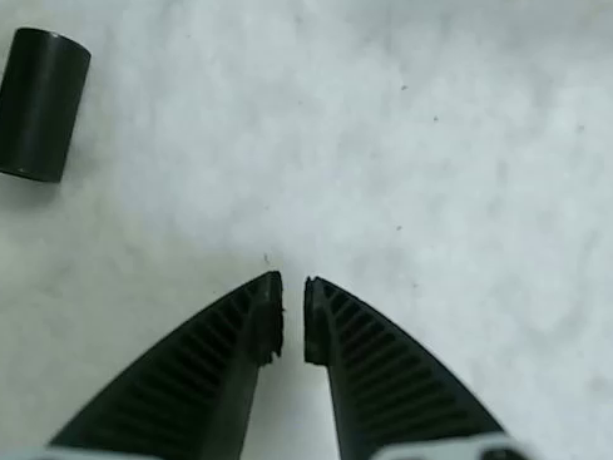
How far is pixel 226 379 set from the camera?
10.2 cm

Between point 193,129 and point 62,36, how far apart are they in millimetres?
42

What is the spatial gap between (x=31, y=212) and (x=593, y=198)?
0.166 metres

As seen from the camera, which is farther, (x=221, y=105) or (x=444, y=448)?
(x=221, y=105)

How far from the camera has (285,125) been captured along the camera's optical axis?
0.168 meters

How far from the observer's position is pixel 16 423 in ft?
0.532

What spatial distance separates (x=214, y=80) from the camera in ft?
0.551

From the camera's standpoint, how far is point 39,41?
0.143 meters

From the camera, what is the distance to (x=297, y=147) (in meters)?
0.167

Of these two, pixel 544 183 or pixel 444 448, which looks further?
pixel 544 183

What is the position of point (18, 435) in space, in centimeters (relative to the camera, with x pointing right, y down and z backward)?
(-8.1, 5.7, -16.2)

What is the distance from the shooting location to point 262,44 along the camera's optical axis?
0.168 metres

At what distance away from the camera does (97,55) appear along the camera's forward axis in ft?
0.547

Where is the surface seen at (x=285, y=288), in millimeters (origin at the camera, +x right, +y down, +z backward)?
(-6, 17, -164)

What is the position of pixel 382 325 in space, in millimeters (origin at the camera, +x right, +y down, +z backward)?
(15, 19, -114)

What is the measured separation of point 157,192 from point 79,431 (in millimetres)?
89

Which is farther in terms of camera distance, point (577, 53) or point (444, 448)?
point (577, 53)

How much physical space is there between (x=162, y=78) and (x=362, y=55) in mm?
60

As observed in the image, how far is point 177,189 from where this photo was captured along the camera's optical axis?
167 mm

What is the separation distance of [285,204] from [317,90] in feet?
0.117

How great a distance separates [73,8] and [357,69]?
85mm
